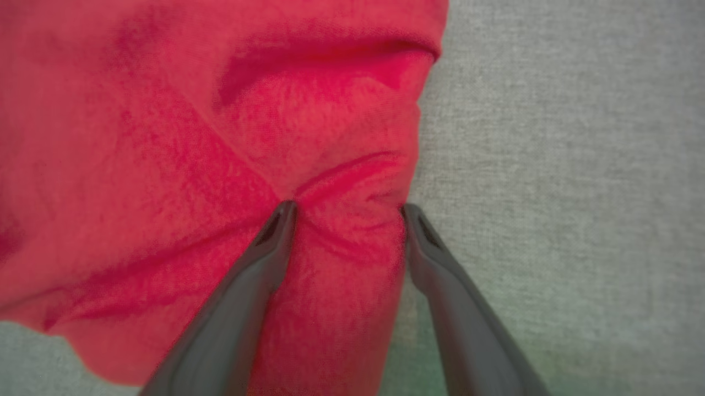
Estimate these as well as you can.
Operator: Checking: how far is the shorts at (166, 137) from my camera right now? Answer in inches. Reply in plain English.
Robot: The shorts at (166, 137) is at a depth of 4.6 in.
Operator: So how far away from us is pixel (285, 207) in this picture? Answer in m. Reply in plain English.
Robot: From the lens, pixel (285, 207) is about 0.097 m away.
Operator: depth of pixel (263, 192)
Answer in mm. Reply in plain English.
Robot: The distance from the camera to pixel (263, 192) is 105 mm.
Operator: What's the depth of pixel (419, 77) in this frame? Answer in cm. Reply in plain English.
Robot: Relative to the camera, pixel (419, 77) sits at a depth of 9.9 cm.
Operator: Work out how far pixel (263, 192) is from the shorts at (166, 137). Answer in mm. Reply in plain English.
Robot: As the crow flies, pixel (263, 192) to the shorts at (166, 137) is 55 mm.
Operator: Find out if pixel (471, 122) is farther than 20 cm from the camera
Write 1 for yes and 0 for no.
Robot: 0
